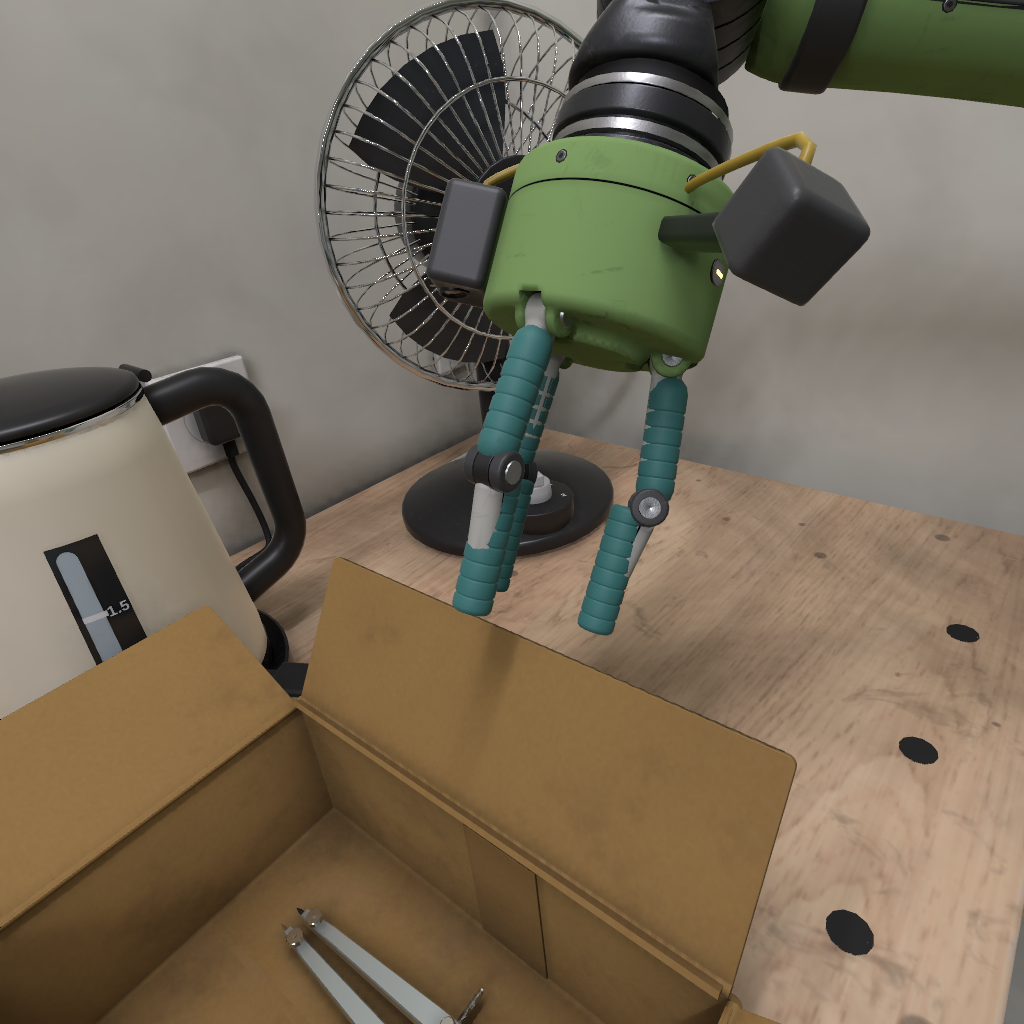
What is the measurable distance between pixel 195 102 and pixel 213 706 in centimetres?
46.6

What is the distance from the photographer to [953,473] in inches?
23.05

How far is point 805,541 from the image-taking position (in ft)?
1.78

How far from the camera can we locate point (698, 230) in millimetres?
178

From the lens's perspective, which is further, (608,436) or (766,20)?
(608,436)

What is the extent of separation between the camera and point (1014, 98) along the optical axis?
8.87 inches

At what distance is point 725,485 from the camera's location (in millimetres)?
644

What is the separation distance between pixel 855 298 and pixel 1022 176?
0.14m

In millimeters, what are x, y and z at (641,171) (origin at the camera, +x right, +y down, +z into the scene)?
(39, -103, 196)

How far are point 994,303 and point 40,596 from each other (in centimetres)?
67.6

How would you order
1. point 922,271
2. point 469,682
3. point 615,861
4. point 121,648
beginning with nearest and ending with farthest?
point 615,861, point 469,682, point 121,648, point 922,271

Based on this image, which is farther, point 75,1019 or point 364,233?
point 364,233

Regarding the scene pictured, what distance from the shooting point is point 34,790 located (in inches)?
10.17

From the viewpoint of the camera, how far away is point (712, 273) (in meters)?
0.21

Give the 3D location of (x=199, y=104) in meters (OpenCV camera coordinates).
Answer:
(-0.243, -0.316, 0.503)

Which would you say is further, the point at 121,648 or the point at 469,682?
the point at 121,648

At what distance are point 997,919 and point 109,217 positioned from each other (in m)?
0.67

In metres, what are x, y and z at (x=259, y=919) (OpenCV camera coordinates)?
(-0.117, 0.189, 0.300)

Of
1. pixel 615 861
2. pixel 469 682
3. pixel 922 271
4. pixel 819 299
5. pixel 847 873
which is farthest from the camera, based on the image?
pixel 819 299

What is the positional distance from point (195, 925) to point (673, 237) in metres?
0.35

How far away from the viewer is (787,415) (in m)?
0.66

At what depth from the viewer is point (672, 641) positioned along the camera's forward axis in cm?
45.0

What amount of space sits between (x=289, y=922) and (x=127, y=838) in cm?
8.7
